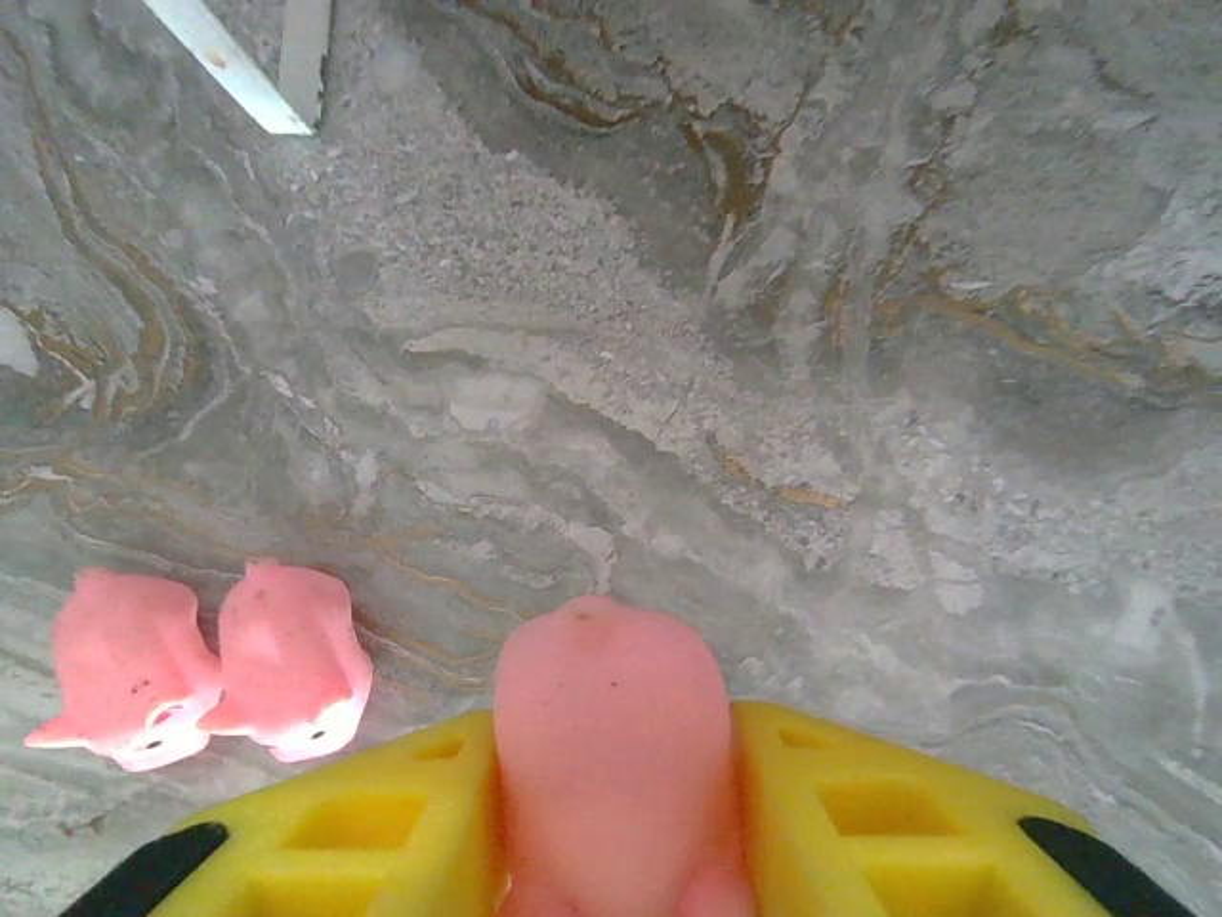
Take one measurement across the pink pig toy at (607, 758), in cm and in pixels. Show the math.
Physical span ~ 2.6 cm
Opposite edges: (499, 761), (732, 755)
Span in the image = sqrt((732 - 499)**2 + (761 - 755)**2) = 233 px
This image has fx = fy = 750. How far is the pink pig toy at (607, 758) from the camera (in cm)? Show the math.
Distance from the camera = focal length * physical span / span in the image = 750 * 2.6 / 233 = 8.4 cm
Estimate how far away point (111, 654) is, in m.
0.17
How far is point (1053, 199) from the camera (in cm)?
19.0
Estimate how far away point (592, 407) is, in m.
0.19
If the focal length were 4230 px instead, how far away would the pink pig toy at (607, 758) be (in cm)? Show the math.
Distance from the camera = focal length * physical span / span in the image = 4230 * 2.6 / 233 = 47.2 cm
